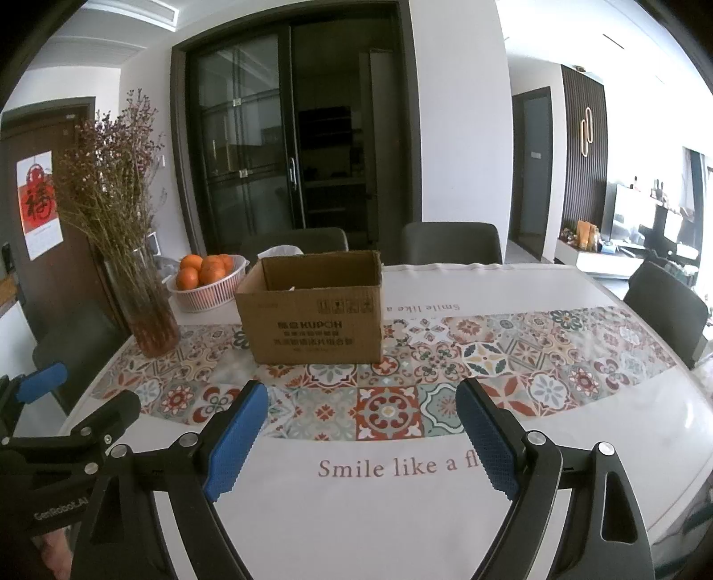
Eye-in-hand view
point (499, 101) distance from viewpoint:
1148 mm
point (499, 101) to point (532, 284) dist:
1304 mm
point (350, 542) range from camera:
216 mm
shallower of point (219, 426) and point (472, 91):
Point (219, 426)
point (540, 234) behind point (439, 130) (depth):
1359 mm
camera-to-point (532, 284) distance:
689 mm
real distance point (219, 426) to point (472, 91):
1817 mm
